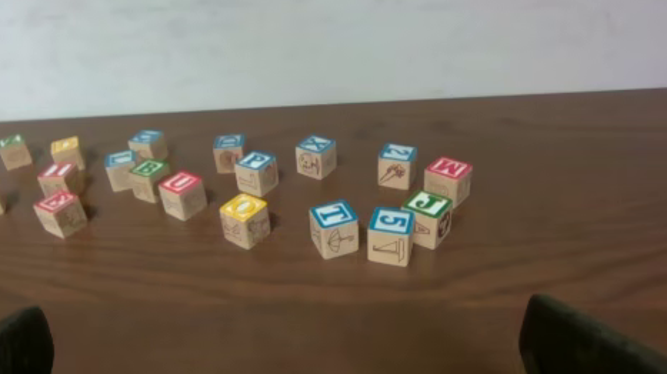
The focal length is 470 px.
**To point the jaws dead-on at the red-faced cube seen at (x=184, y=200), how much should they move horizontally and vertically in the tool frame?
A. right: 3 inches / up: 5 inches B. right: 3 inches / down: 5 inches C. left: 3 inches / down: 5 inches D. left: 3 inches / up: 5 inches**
C. left: 3 inches / down: 5 inches

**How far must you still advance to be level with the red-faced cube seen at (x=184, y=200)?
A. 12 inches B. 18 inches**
A. 12 inches

